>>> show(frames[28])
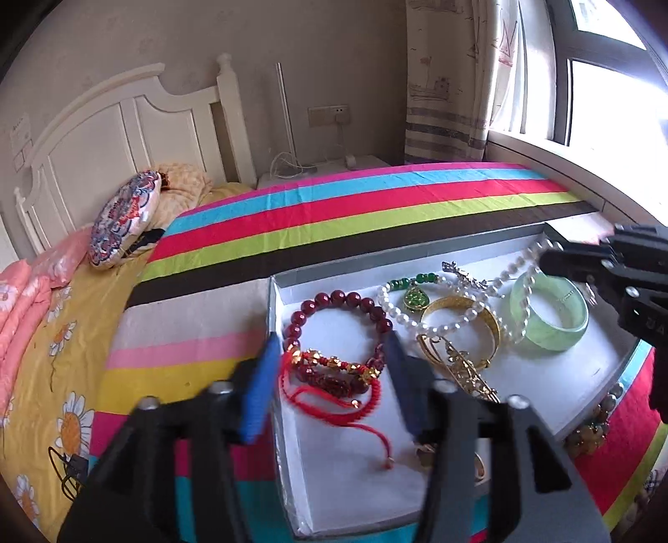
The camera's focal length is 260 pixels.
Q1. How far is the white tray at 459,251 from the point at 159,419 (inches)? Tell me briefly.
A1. 9.3 inches

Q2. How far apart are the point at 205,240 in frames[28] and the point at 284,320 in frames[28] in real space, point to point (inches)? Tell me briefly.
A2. Straight line: 8.2 inches.

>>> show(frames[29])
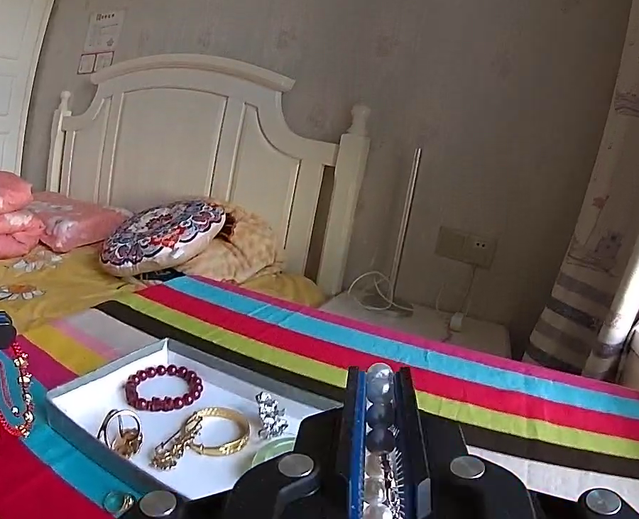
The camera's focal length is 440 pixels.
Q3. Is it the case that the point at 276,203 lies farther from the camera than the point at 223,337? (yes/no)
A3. Yes

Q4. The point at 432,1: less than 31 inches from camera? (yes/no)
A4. No

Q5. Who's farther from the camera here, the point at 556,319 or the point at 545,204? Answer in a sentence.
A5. My answer is the point at 545,204.

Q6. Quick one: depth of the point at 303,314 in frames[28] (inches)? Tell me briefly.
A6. About 7.3 inches from the camera.

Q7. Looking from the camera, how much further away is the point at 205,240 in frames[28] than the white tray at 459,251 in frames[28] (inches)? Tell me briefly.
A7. by 4.2 inches

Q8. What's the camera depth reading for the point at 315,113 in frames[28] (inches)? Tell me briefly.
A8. Roughly 36.0 inches.

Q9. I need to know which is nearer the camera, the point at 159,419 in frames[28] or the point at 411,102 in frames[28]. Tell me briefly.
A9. Closer: the point at 159,419 in frames[28]

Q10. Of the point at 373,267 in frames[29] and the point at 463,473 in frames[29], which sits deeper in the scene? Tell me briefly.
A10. Looks like the point at 373,267 in frames[29].

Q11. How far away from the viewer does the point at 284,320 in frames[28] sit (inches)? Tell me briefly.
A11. 7.3 inches, roughly.

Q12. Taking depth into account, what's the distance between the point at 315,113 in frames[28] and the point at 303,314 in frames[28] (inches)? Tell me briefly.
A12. ~39.7 inches

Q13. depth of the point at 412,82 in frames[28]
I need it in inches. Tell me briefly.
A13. About 27.5 inches from the camera.

